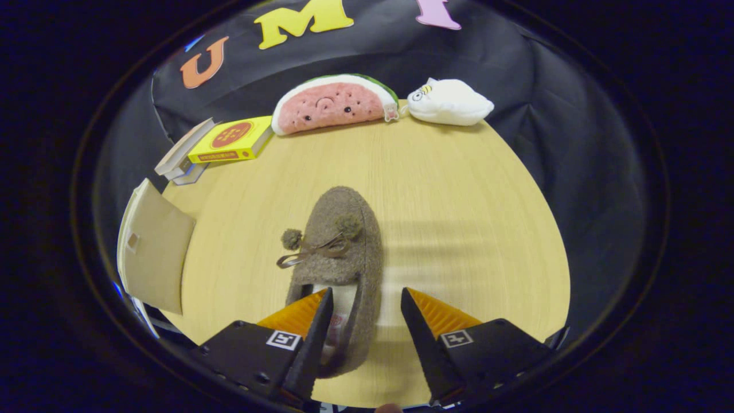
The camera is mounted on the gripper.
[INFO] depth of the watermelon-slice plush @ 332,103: 33 cm
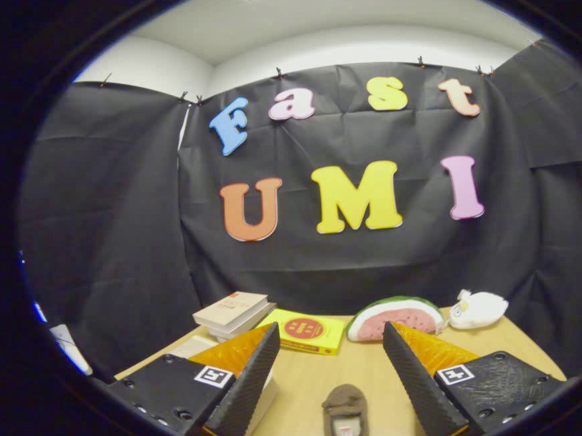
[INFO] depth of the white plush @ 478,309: 39 cm
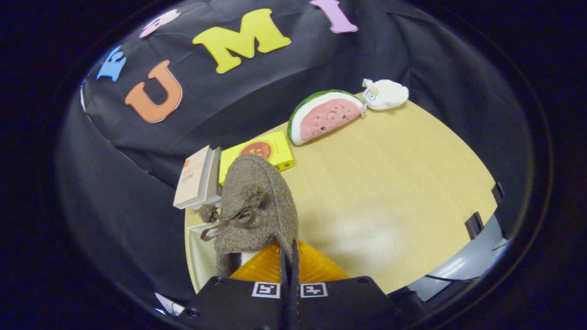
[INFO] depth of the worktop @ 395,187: 35 cm
